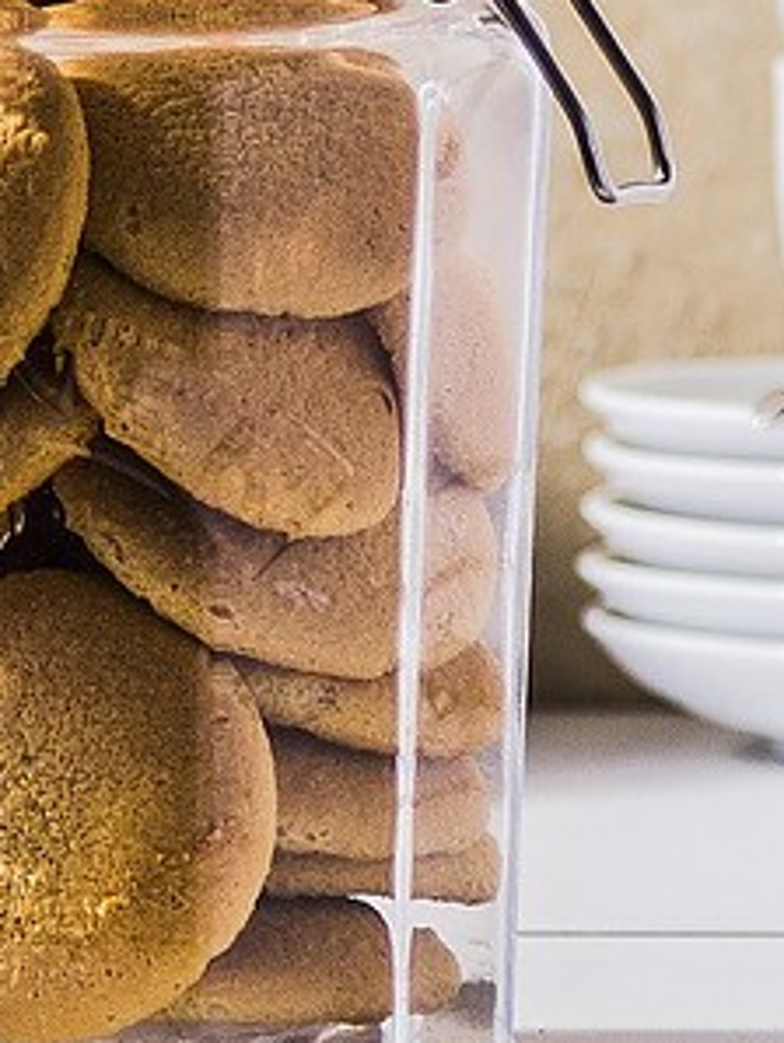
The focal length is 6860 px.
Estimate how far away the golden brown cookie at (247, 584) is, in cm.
81.8
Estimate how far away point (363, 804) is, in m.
0.834
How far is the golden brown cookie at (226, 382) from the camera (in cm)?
81.6
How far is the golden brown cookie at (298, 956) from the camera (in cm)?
83.0
